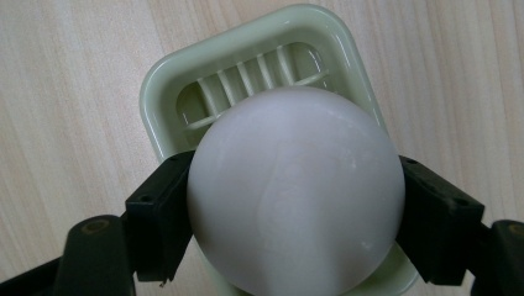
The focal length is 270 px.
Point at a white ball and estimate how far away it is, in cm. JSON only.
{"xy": [295, 184], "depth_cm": 6.8}
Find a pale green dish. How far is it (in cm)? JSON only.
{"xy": [292, 48], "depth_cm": 10.8}
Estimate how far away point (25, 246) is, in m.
0.138
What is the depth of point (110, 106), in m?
0.132
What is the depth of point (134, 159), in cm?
13.5
